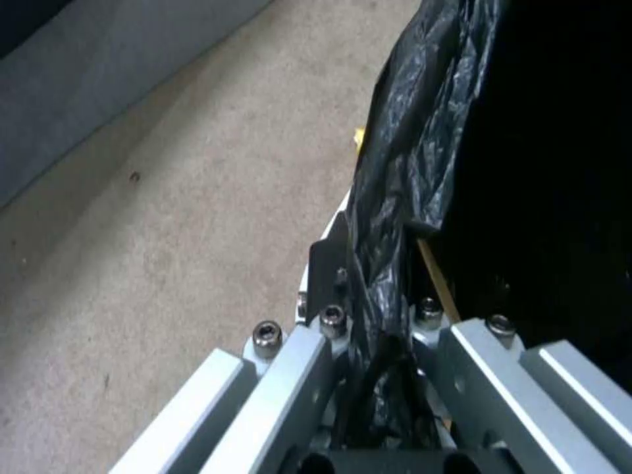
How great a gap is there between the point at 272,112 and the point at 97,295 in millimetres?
357

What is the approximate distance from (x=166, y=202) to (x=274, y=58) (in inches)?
11.53

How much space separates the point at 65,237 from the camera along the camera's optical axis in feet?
1.732

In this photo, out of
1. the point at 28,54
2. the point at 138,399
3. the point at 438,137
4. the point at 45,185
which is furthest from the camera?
the point at 45,185

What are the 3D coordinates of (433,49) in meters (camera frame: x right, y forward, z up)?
(0.042, 0.113, 0.051)

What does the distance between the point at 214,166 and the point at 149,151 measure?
0.136 m

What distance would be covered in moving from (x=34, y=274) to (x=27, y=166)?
0.533ft

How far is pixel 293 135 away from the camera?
546 mm

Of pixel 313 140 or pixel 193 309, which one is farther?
pixel 313 140

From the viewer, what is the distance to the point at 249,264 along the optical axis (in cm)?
46.4

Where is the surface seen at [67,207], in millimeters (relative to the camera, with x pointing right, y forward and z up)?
(-434, 552, 40)

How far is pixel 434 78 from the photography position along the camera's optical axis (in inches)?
4.36

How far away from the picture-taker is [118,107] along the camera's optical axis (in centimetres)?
61.2

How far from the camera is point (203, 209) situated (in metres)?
0.512

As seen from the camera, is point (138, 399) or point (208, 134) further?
point (208, 134)

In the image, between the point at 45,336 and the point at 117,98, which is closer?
the point at 45,336

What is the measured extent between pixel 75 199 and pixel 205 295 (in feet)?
1.006

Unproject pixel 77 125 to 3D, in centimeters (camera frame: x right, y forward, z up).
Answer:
(-43.8, 58.0, 15.6)

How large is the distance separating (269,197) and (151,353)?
9.29 inches

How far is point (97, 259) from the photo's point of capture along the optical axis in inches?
19.78

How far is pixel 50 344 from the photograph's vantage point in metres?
0.457

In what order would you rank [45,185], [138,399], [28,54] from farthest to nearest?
[45,185]
[28,54]
[138,399]

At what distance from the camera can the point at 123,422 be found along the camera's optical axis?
403mm
